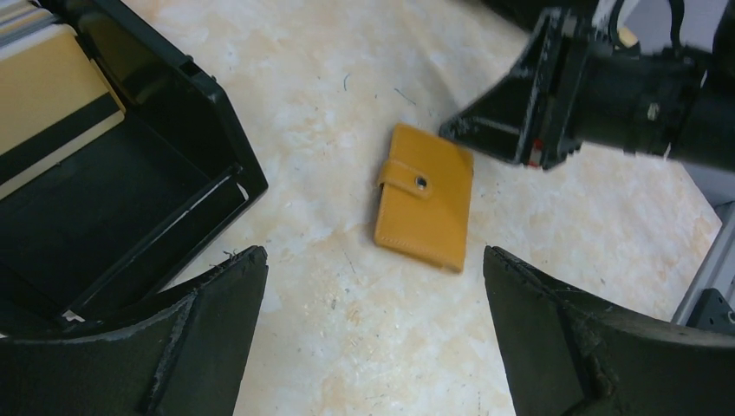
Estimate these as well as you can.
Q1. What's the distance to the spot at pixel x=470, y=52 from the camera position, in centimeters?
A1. 38.9 cm

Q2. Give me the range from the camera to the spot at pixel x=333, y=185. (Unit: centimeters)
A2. 27.0 cm

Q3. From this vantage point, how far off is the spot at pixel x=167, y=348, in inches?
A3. 3.1 in

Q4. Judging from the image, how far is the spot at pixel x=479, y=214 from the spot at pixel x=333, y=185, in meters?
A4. 0.132 m

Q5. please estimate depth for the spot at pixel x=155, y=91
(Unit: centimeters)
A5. 19.2 cm

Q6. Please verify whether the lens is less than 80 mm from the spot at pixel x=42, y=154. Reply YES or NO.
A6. NO

